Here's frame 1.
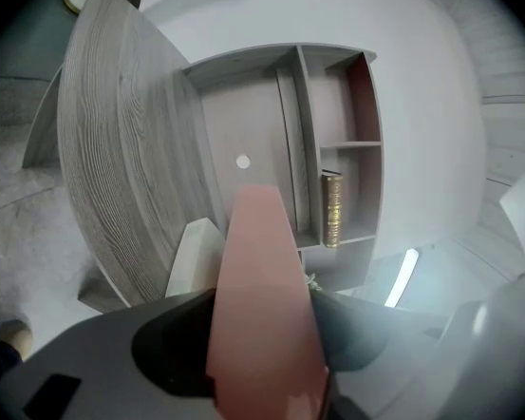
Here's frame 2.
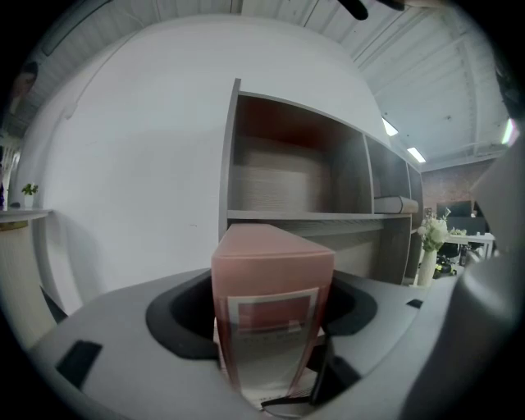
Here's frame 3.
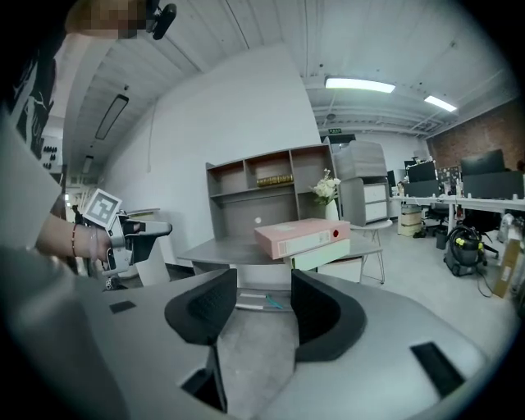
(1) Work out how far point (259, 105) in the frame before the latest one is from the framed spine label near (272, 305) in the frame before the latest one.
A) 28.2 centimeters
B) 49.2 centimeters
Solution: A)
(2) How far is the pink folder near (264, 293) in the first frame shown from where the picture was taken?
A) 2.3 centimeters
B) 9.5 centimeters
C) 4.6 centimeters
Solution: B)
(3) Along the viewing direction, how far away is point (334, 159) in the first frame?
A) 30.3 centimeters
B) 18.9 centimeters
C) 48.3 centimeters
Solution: C)
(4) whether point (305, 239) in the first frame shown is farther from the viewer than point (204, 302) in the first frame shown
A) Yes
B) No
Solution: A)
